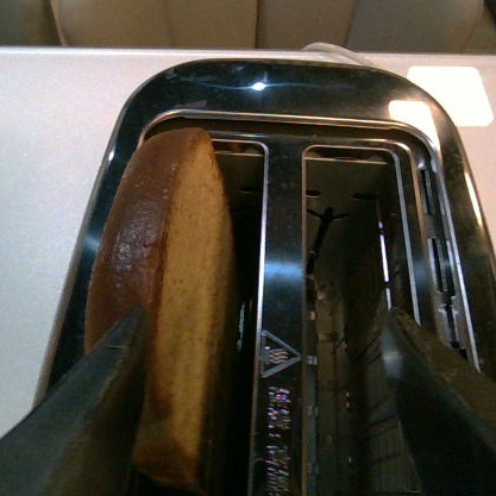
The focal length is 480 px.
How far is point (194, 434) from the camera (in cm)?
13.2
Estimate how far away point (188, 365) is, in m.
0.131
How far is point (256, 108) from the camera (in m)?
0.200
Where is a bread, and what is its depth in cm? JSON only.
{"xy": [173, 283], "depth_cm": 12.6}
